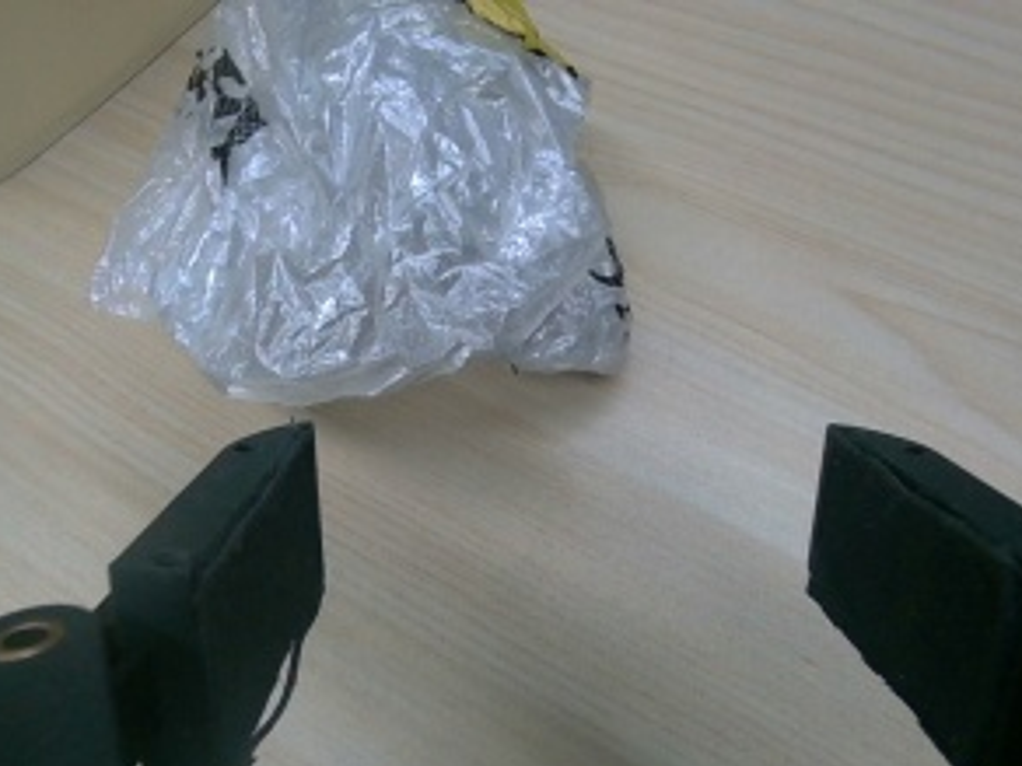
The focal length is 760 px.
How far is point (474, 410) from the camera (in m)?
0.17
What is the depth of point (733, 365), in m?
0.18
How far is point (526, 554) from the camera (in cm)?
15.8
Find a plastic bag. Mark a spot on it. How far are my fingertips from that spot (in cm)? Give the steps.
Where the fingertips would meet: at (559, 463), depth: about 11.2 cm
Plastic bag: at (358, 239), depth: about 12.3 cm
Forward = object depth - fingertip depth = 12.3 - 11.2 = 1.1 cm
Right of the fingertips: about -3.1 cm
Down from the fingertips: about -3.6 cm
Total distance = sqrt(forward^2 + right^2 + down^2) = sqrt(1.1^2 + (-3.1)^2 + (-3.6)^2) = 4.9 cm
